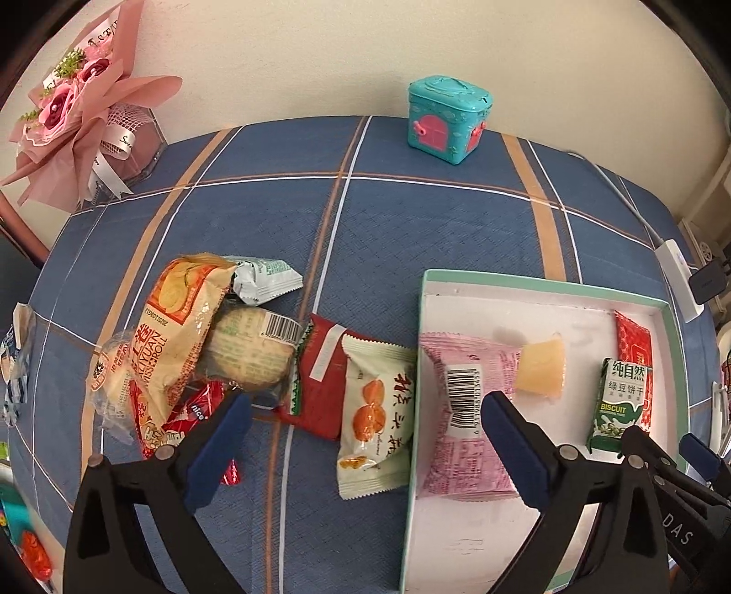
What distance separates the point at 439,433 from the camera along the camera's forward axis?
138 millimetres

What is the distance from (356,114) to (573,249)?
0.333 meters

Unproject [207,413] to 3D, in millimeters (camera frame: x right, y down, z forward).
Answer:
(-97, 62, 147)

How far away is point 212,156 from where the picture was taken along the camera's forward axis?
30.8 centimetres

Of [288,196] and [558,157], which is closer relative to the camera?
[288,196]

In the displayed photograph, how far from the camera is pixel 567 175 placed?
27.2cm

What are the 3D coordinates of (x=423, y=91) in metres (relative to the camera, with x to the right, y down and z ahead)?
(0.060, -0.225, 0.213)

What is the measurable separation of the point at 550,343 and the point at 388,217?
16.7cm

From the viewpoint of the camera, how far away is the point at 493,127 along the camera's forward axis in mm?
309

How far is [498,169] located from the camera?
26.8cm

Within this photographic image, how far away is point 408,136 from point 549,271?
217 millimetres

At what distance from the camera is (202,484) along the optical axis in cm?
6.0

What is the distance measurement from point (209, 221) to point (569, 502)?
33.0 cm

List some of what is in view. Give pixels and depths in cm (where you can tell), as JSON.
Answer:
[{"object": "green biscuit pack", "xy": [621, 407]}, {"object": "small silver-green sachet", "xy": [265, 279], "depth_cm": 17.9}, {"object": "green-rimmed tray", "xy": [539, 281], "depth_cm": 17.7}, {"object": "red-and-green packet", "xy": [315, 375], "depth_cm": 16.3}, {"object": "pink packet", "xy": [461, 411], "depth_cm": 13.2}, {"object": "swiss roll bag", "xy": [178, 329], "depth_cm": 12.7}]

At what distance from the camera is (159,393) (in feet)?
0.379

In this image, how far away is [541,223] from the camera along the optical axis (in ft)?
0.758

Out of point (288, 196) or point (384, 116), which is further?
point (384, 116)

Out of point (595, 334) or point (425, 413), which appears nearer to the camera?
point (425, 413)
